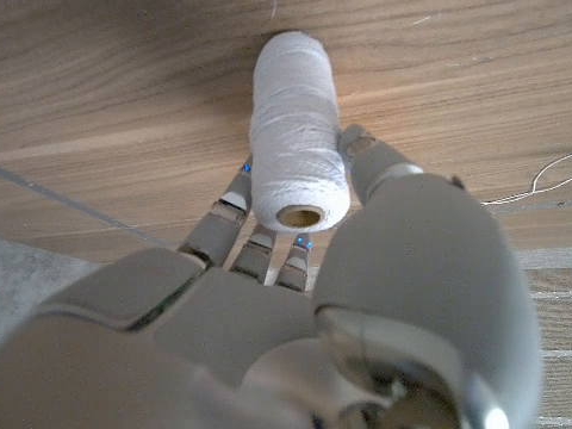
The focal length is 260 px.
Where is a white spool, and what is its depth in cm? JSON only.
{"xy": [293, 81], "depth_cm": 12.6}
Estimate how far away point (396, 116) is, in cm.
22.2
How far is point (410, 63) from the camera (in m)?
0.180
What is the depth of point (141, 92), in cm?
19.1
